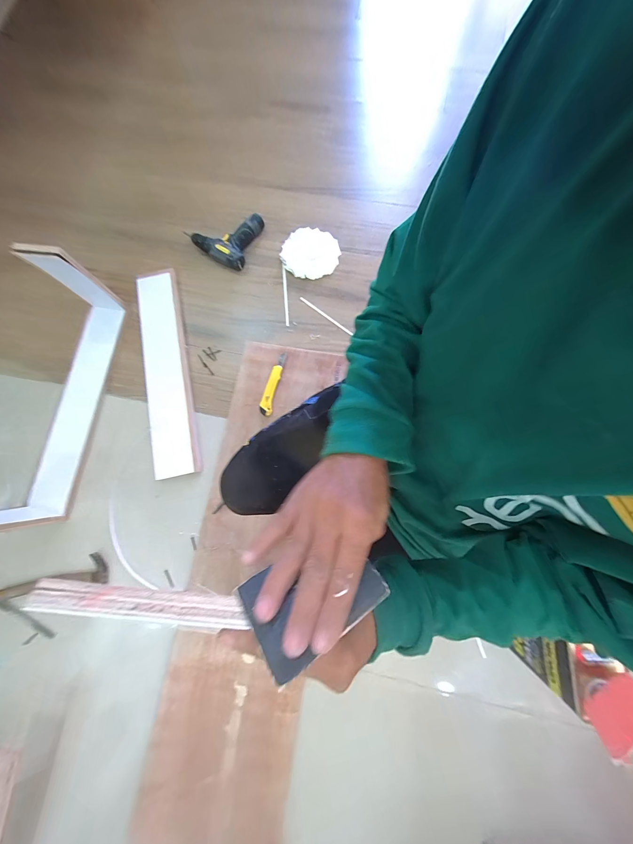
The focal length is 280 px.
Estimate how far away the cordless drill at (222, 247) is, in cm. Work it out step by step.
Edges: (192, 243), (264, 220)
Real span across the view ≈ 22.8 cm
Span in the image = √((264 − 192)² + (243 − 220)²) = 76 px
Distance from the camera = focal length × real span / span in the image = 280 × 22.8 / 76 = 84.0 cm
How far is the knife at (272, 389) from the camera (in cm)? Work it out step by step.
Edges: (281, 354), (265, 416)
Real span across the view ≈ 17.9 cm
Span in the image = √((281 − 265)² + (416 − 354)²) = 64 px
Distance from the camera = focal length × real span / span in the image = 280 × 17.9 / 64 = 78.3 cm
